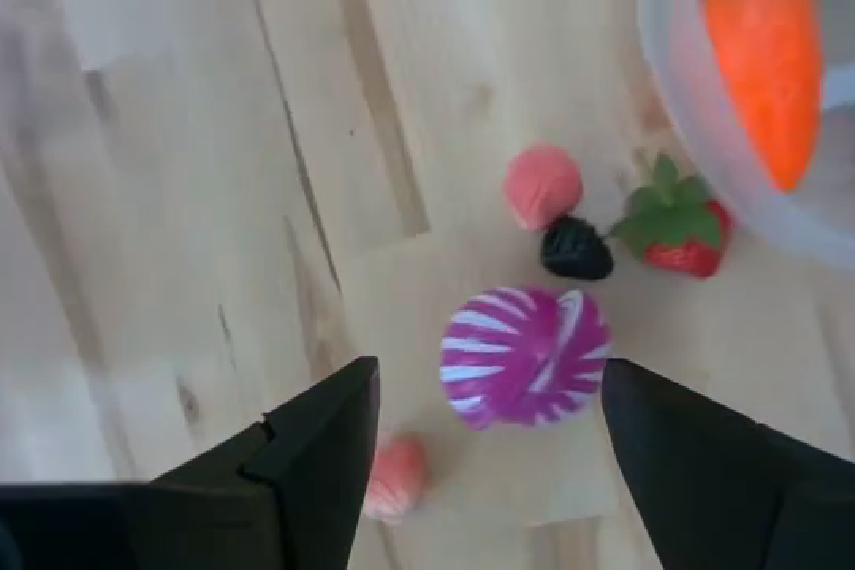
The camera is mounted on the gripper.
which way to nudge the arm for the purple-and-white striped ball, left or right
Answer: Right.
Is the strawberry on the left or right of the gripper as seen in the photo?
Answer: Right.
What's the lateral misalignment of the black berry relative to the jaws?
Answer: Right by 3.5 centimeters.
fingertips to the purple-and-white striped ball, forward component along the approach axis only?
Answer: Around 4.8 centimeters.
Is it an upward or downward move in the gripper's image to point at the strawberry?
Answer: Up.
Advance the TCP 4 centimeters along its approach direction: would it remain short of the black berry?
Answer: Yep.
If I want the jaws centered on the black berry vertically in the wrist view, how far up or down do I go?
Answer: Up by 0.7 centimeters.
